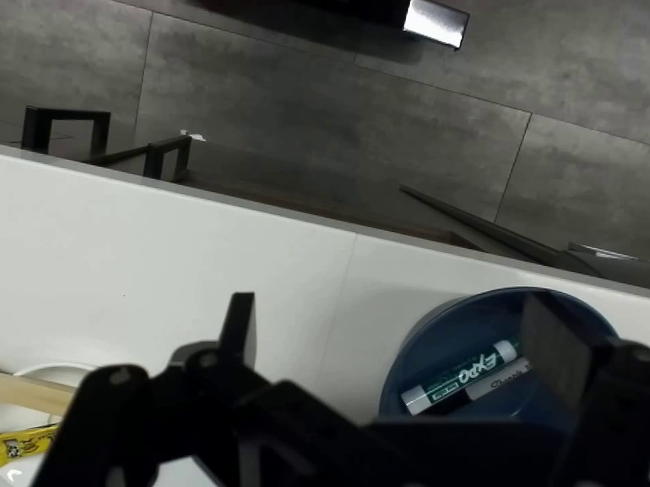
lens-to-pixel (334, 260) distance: 14.8 in.
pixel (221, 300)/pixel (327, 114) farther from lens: Pixel (327, 114).
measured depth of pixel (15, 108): 45.4 in.
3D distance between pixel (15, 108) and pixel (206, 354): 51.5 in.
